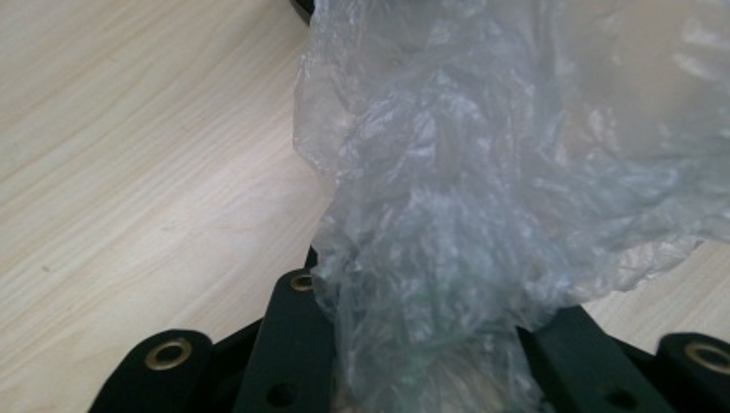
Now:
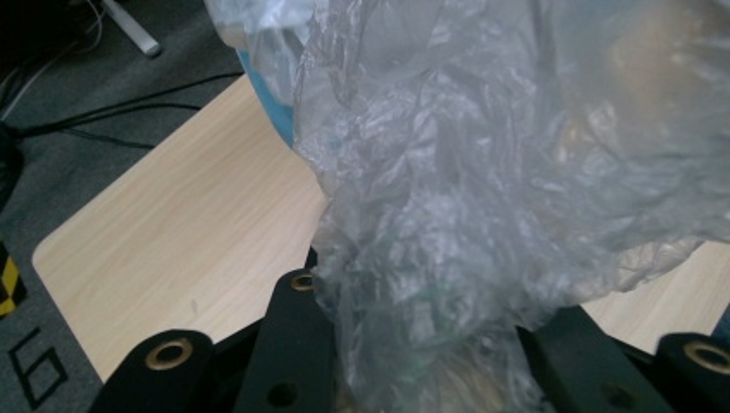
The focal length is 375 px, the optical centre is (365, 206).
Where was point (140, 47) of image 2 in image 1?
out of view
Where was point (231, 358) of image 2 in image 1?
on the gripper
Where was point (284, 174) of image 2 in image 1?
out of view
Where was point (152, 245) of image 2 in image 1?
out of view
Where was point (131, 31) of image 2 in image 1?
out of view
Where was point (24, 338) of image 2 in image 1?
out of view
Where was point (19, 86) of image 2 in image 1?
out of view
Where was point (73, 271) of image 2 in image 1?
out of view
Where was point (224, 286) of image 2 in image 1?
[72, 126]
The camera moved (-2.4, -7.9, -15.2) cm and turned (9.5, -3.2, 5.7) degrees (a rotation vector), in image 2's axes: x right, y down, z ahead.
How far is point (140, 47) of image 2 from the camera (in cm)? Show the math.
Same point in image 1: out of view, so can't triangulate
Depth by eye ≈ 157.7 cm
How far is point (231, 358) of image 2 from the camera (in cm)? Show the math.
Same point in image 1: it moves with the camera, so can't triangulate
Depth by eye ≈ 6.9 cm
